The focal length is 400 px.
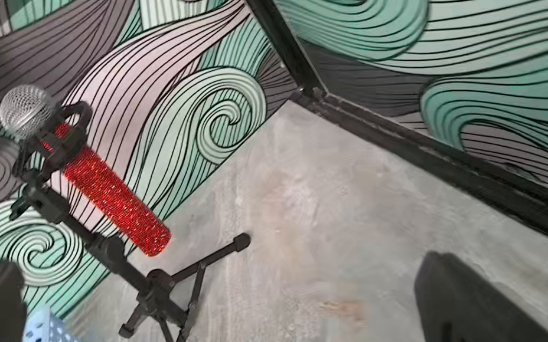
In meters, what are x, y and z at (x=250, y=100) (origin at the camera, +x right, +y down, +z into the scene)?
(-0.044, -0.117, 0.684)

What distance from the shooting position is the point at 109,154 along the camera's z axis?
1.882 feet

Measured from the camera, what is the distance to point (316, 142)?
23.07 inches

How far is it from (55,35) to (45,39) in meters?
0.014

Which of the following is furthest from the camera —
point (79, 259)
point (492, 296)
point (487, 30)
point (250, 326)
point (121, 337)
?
point (79, 259)

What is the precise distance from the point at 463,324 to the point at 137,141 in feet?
1.846

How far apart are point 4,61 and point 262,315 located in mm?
432

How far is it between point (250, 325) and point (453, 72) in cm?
31.2

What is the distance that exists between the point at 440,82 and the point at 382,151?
0.103 metres

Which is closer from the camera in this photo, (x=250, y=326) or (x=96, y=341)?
(x=250, y=326)

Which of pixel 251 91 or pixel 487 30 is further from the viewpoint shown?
pixel 251 91

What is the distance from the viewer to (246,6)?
0.628 meters

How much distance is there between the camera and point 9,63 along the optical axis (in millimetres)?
464

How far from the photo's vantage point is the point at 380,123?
0.556 m

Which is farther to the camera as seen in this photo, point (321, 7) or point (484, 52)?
point (321, 7)

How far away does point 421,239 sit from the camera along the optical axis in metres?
0.412

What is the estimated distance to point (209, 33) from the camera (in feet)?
1.985

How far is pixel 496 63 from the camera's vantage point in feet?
1.231

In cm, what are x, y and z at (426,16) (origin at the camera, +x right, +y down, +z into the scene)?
(14.4, -14.2, 39.8)

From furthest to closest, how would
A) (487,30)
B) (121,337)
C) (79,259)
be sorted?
(79,259) → (121,337) → (487,30)

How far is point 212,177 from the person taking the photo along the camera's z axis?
2.147 feet

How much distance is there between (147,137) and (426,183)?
1.266 ft

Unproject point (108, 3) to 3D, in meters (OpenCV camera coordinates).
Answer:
(-0.234, -0.221, 0.507)
